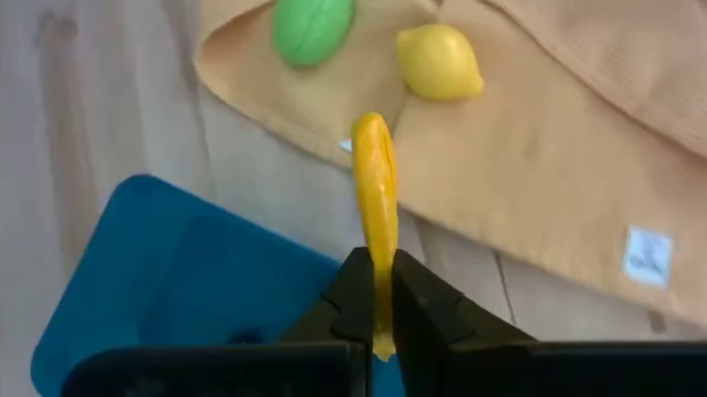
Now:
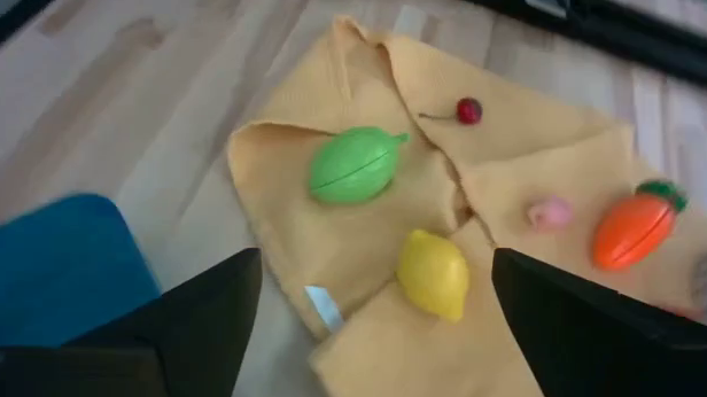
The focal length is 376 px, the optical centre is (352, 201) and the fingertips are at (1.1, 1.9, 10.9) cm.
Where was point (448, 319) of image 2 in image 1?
[473, 93]
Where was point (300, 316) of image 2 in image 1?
[350, 168]
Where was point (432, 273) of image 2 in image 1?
[436, 62]
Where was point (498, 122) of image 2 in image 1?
out of view
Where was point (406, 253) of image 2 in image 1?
[403, 58]
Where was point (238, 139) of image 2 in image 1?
[202, 63]
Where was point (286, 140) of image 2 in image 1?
[239, 36]
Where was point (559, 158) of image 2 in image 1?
out of view
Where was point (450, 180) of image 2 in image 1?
out of view
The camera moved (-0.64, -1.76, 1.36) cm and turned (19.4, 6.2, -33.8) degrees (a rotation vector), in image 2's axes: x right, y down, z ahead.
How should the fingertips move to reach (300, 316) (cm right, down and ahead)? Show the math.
Match in image 1: (350, 168)
Lens distortion: small
Corrected for the turn = (350, 168) rotated by (-19.4, -6.2, 33.8) degrees = (292, 283)
Shift in y = 283 - 316 = -33 px
Pixels from centre = 283 - 201 = 82 px
Depth = (focal length · move down - pixels from centre · move ahead) / shift = (376 · (-1.76) - 82 · 1.36) / (-33) = (-661.76 - 111.52) / (-33) = -773.28 / (-33) = 23.4 cm
Right of the camera = (x - centre x) · depth / focal length = (300 - 352) · 23.4 / 376 = -3.2 cm
Down from the camera = (y - centre y) · depth / focal length = (316 - 201) · 23.4 / 376 = 7.2 cm
From the fingertips = (right, down, depth) - fingertips = (-3.2, 7.2, 23.4) - (1.1, 1.9, 10.9) = (-4.3, 5.3, 12.5) cm
Between the fingers? no
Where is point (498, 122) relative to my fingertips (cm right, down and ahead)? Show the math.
Match in image 1: out of view, so can't triangulate
Estimated depth ≈ 32.7 cm
Right of the camera = (x - centre x) · depth / focal length = (498 - 352) · 32.7 / 376 = 12.7 cm
Down from the camera = (y - centre y) · depth / focal length = (122 - 201) · 32.7 / 376 = -6.9 cm
From the fingertips = (right, down, depth) - fingertips = (12.7, -6.9, 32.7) - (1.1, 1.9, 10.9) = (11.6, -8.8, 21.8) cm
Between the fingers? no
